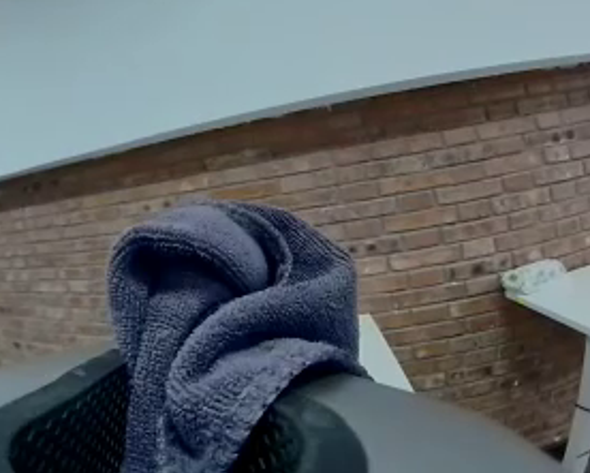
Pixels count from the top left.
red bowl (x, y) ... Not in view.
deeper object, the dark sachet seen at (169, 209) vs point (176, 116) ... Not visible.
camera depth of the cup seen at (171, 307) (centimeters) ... Not found.
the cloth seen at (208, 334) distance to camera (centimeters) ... 8.6
